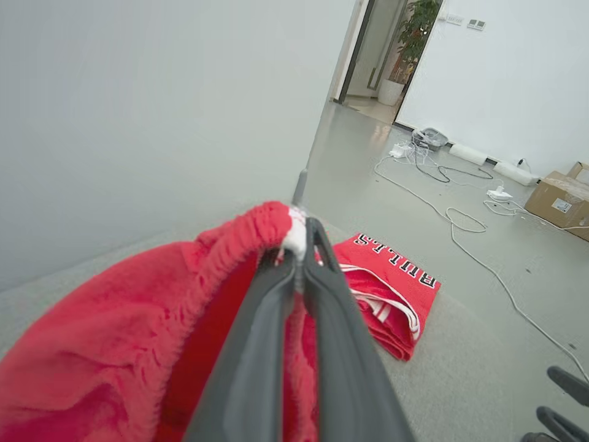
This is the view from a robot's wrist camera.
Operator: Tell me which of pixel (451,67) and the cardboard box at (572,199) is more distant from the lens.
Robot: Pixel (451,67) is the farther one.
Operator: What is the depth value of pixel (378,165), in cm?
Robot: Pixel (378,165) sits about 237.5 centimeters away.
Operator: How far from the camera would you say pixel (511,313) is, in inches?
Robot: Its depth is about 46.3 inches.
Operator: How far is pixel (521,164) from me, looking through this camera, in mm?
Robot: Estimated at 3223 millimeters.
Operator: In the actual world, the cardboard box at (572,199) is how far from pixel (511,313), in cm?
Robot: Looks like 166.6 centimeters.
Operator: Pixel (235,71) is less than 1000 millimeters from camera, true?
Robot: Yes
